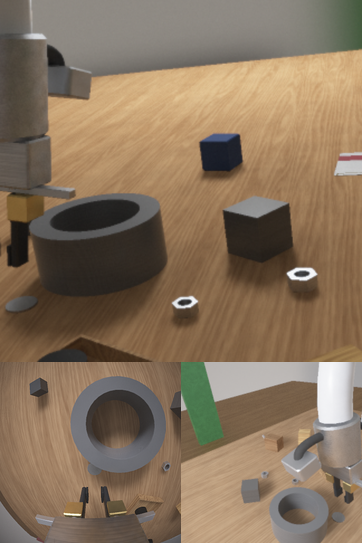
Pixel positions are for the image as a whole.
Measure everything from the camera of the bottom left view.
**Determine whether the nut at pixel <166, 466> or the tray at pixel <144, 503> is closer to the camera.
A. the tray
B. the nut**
B. the nut

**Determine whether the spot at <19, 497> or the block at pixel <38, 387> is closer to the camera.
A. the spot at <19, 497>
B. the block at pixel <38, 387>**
B. the block at pixel <38, 387>

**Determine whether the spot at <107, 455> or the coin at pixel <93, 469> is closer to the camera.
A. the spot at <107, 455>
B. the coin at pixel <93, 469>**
A. the spot at <107, 455>

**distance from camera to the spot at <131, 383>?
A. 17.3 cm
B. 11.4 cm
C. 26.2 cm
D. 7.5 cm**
D. 7.5 cm

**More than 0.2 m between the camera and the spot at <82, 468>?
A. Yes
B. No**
B. No

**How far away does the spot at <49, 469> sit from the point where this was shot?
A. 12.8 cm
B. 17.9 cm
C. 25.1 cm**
B. 17.9 cm

